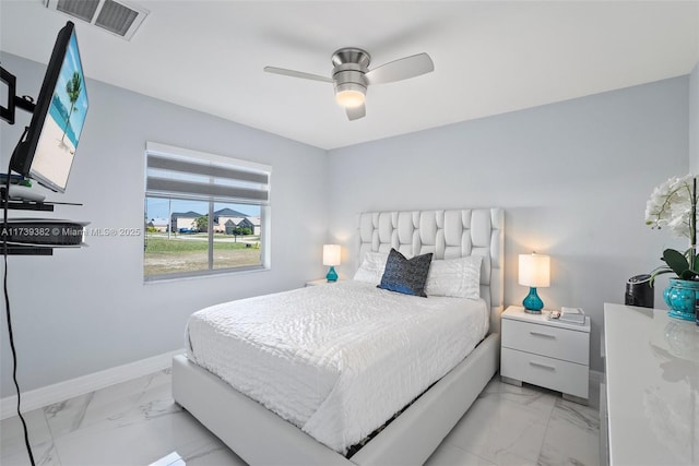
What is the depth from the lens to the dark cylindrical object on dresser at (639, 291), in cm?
181.3
